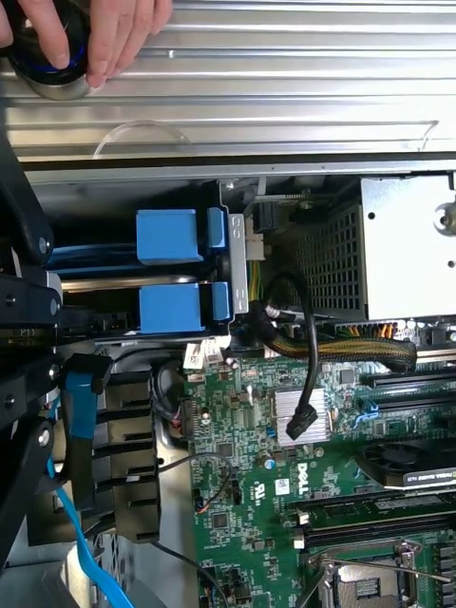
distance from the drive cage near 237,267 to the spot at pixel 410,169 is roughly 8.8 cm
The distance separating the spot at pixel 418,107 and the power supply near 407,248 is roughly 26.2 cm.
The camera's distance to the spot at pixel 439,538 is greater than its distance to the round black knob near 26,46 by 6.2 cm.
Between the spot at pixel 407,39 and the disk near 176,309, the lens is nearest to the disk near 176,309.
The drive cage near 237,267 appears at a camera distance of 16.8 cm.
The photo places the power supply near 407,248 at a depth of 16.7 cm.
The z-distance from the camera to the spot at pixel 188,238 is 16.6 cm.
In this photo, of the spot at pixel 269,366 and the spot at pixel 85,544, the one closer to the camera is the spot at pixel 85,544.
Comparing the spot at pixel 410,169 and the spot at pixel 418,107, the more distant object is the spot at pixel 418,107.
